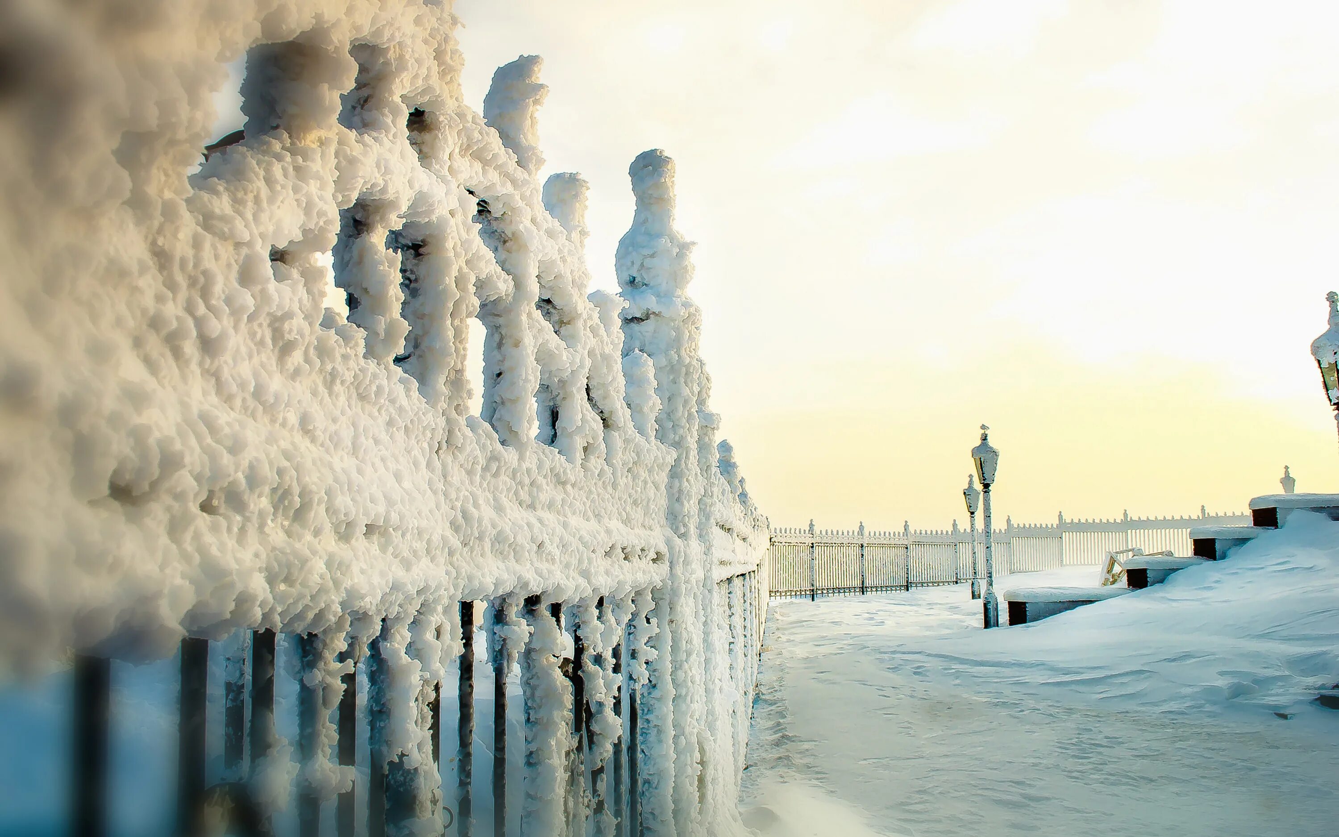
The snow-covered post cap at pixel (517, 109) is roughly 0.1 m across.
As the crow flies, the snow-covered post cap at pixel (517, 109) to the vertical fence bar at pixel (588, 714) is 1.0 m.
